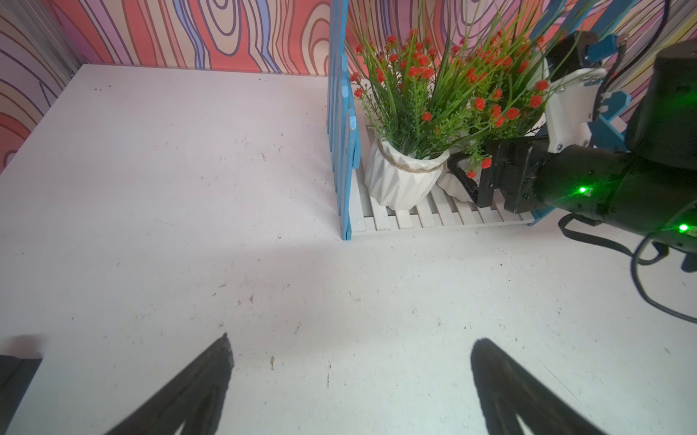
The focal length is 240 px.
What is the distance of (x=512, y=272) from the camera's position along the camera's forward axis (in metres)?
0.322

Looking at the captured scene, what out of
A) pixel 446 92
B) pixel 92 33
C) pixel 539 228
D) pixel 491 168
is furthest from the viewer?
pixel 92 33

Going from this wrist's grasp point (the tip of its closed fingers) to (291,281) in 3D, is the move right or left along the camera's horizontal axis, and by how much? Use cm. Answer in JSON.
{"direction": "left", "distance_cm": 6.5}

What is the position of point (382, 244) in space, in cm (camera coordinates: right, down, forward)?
(4.5, 3.7, 31.9)

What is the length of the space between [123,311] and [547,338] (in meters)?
0.460

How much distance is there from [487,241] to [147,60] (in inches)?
26.10

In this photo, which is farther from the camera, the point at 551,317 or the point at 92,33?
the point at 92,33

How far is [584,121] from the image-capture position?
21.8cm

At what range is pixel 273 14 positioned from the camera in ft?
1.445

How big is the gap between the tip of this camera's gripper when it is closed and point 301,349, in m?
0.175

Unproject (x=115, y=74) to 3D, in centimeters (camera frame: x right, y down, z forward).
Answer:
(-40.1, -22.5, 41.8)

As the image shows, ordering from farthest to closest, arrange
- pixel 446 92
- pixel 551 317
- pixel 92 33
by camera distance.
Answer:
pixel 92 33 > pixel 551 317 > pixel 446 92

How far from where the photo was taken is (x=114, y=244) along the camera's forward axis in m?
0.274

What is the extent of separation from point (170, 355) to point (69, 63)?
527mm

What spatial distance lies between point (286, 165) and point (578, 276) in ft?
1.425

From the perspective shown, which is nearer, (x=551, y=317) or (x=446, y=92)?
(x=446, y=92)

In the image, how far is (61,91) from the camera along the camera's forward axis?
0.412 m

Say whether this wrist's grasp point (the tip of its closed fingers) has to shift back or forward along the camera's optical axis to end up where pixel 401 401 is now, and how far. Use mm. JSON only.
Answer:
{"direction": "forward", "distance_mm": 139}

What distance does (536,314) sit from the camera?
0.975 feet

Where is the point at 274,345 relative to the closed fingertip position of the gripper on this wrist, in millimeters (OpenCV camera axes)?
(-74, 73, 149)

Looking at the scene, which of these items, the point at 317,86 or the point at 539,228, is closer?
the point at 539,228

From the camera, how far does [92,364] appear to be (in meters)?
0.218

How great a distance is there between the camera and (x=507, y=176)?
24.8 cm

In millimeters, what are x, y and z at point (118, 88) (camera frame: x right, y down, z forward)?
(-380, -194, 401)

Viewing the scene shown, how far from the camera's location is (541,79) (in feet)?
0.689

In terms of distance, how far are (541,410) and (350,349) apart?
21.4 centimetres
